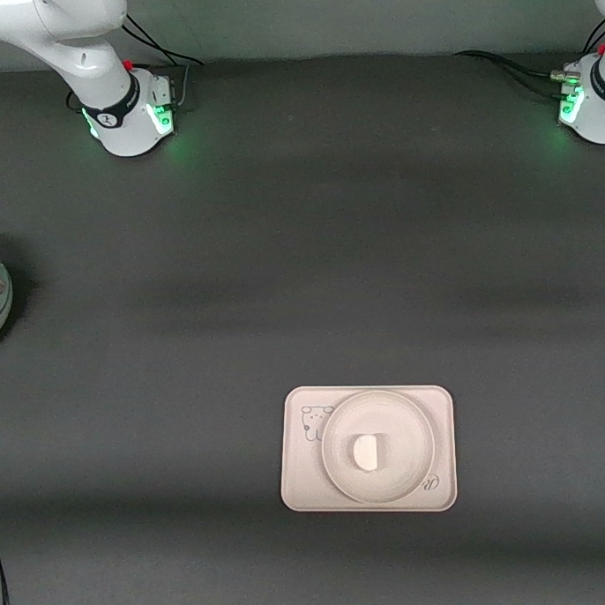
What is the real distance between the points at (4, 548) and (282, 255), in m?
0.719
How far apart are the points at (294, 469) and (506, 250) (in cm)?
58.9
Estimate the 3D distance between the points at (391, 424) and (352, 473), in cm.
11.0
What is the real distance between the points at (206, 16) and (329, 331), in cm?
75.1
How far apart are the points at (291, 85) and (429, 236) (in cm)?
48.6
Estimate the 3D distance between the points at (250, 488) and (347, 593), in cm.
23.9
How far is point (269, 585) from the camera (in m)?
0.954
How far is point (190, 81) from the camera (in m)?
1.325
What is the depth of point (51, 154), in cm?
127.9
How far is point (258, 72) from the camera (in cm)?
133.0
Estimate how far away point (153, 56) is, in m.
1.366
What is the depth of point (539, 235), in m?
1.155
